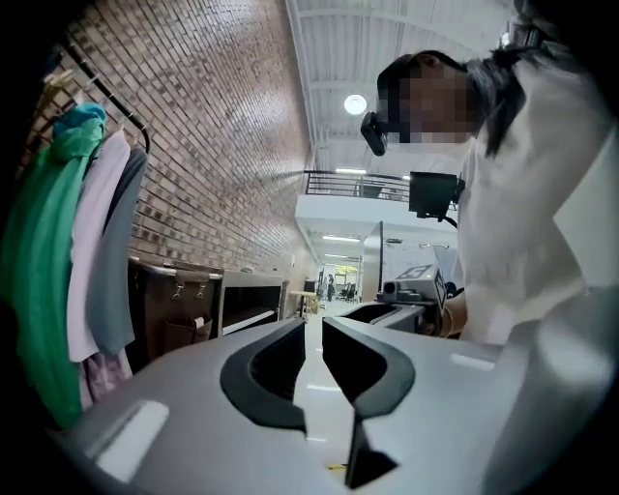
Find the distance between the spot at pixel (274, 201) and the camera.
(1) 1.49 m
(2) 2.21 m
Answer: (2) 2.21 m
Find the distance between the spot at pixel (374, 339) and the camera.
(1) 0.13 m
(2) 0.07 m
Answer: (2) 0.07 m
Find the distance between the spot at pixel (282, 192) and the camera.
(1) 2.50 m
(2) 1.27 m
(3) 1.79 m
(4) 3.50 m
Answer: (1) 2.50 m
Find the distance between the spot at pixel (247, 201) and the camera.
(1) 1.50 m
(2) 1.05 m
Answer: (1) 1.50 m
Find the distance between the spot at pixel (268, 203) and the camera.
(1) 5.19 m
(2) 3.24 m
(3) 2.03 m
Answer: (3) 2.03 m
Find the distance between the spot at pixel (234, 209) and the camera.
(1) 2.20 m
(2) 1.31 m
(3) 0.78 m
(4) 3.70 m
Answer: (2) 1.31 m
